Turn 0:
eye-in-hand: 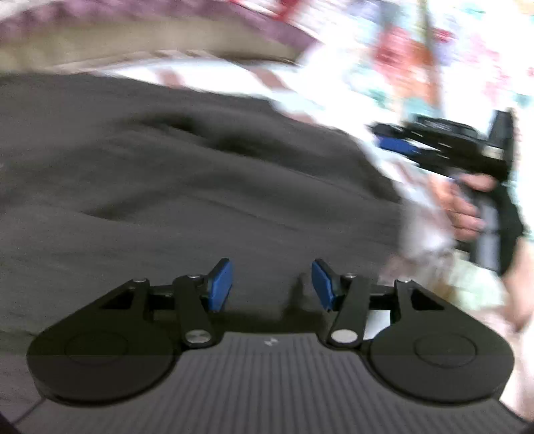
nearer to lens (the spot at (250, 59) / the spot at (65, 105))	The spot at (65, 105).
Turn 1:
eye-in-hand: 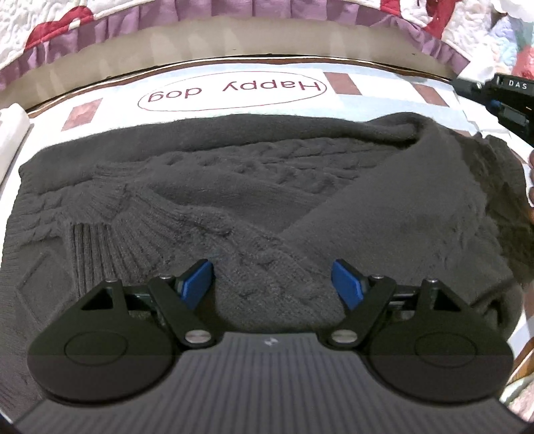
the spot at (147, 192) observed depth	18.0 cm.
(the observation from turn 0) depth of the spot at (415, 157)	28.7 cm.
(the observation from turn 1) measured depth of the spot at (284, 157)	23.5 cm.
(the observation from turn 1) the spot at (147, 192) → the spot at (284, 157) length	12.8 cm.
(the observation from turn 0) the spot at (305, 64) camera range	46.6 cm.
